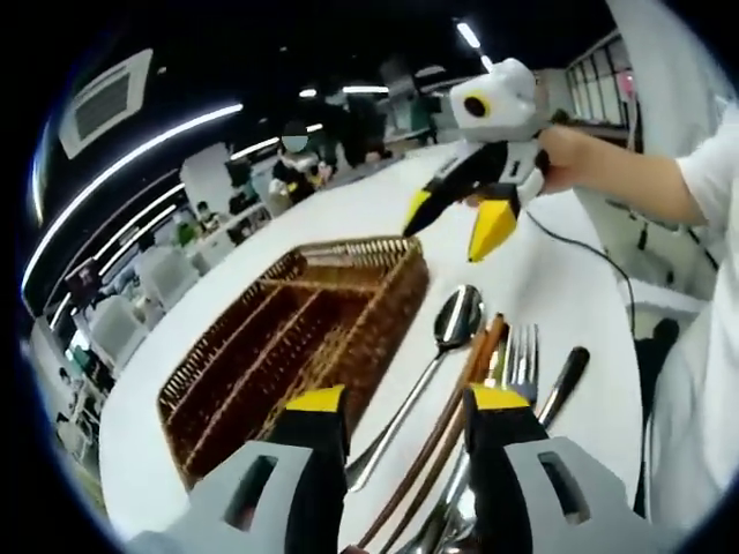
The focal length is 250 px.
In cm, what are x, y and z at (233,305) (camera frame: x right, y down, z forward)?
(-23.0, 3.1, 29.4)

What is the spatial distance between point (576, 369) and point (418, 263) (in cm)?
18.7

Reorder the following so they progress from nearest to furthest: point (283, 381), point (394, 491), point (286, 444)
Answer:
point (286, 444), point (394, 491), point (283, 381)

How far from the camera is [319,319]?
0.260 metres

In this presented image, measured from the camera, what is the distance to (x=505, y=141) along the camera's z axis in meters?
0.185

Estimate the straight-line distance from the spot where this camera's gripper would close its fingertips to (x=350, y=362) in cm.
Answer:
6.5

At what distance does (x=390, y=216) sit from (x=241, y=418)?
0.446 meters

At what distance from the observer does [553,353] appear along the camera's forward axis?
15.7cm

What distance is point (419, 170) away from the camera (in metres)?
0.839

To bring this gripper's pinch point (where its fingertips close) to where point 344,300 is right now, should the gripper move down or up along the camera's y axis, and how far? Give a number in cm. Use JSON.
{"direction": "up", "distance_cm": 3.2}

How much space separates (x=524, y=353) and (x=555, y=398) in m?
0.047

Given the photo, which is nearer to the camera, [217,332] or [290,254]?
[217,332]

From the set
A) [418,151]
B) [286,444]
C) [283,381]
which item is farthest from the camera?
[418,151]

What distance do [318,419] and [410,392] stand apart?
0.112 m

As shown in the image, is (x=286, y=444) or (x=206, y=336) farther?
(x=206, y=336)

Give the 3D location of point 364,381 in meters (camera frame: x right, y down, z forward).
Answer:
(-0.025, 0.080, 0.189)

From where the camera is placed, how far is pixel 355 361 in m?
0.184

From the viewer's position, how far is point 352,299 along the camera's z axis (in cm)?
24.7

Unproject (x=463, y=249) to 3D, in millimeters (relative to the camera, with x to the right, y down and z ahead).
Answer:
(91, -45, 316)

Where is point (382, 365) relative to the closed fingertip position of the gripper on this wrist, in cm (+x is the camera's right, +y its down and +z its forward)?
(-0.8, 2.1, 8.2)

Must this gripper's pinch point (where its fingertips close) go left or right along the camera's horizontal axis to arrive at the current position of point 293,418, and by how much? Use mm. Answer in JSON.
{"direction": "left", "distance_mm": 36}

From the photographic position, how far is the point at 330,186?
1189 mm

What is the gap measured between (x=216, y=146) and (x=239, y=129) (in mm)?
442

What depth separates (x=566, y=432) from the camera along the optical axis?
108 mm

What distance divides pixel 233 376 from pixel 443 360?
24.4 centimetres

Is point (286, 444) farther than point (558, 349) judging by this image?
No

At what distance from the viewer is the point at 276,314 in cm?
29.5
